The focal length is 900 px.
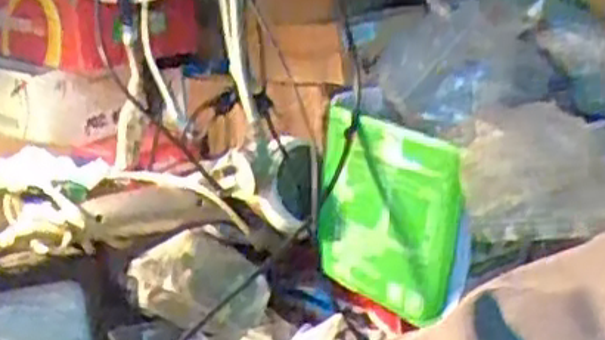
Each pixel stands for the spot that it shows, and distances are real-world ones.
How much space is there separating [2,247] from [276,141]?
0.722 ft

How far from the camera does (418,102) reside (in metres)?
0.651

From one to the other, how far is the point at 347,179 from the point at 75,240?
210mm

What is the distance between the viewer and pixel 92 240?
0.672 m

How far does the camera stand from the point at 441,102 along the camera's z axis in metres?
0.652

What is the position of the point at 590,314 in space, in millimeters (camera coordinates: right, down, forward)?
(95, 48, 308)

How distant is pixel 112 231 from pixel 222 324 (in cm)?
10.9

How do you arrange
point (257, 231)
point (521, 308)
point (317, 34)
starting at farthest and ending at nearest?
point (317, 34), point (257, 231), point (521, 308)

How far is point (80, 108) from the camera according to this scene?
88.9 cm

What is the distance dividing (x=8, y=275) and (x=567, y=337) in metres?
0.480

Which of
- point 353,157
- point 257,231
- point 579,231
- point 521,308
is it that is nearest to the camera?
point 521,308

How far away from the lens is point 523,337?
0.303 meters

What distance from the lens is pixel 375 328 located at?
30.46 inches

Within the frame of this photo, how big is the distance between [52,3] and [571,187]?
53.0cm

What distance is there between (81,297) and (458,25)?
0.360 meters

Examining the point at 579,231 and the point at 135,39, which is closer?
the point at 579,231

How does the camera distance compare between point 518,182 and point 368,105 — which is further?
point 368,105

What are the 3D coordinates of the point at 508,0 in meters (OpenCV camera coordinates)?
(0.170, -0.141, 0.769)

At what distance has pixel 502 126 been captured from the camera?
0.597 meters

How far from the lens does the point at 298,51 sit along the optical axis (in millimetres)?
860

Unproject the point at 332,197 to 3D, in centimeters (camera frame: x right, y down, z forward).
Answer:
(2.2, 2.0, 66.7)

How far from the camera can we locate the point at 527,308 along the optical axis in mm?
314
